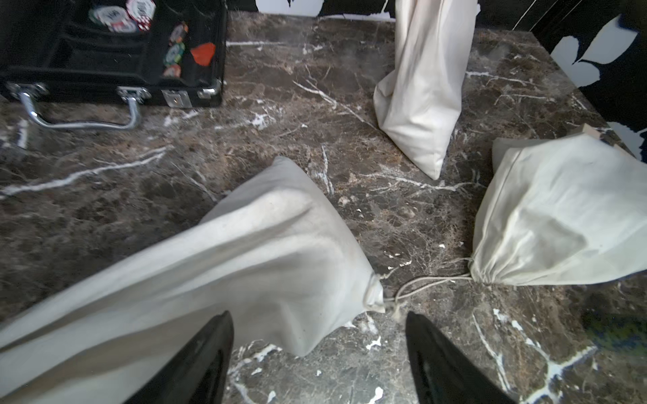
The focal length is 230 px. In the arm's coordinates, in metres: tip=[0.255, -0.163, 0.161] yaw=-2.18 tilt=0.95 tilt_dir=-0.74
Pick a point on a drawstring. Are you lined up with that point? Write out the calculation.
Drawstring: pixel (430, 279)
Where the gripper would land if lowered vertically: (300, 322)
Gap right in the picture ≈ 0.164 m
Gap up in the picture ≈ 0.040 m
Picture right, in the arm's axes = (cos(yaw), sin(yaw)) = (cos(-2.18), sin(-2.18)) = (-0.572, -0.820)
Picture up, in the arm's axes = (-sin(yaw), cos(yaw)) = (0.820, -0.572)
Move = gap right * picture right + gap up * picture up = 0.164 * (-0.572, -0.820) + 0.040 * (0.820, -0.572) = (-0.061, -0.157) m
Target = tip + move = (0.255, -0.163) + (-0.061, -0.157) = (0.194, -0.320) m
Length of the move = sqrt((-0.061)^2 + (-0.157)^2) = 0.168 m
Lined up (within 0.02 m)? 0.168 >= 0.02, so no
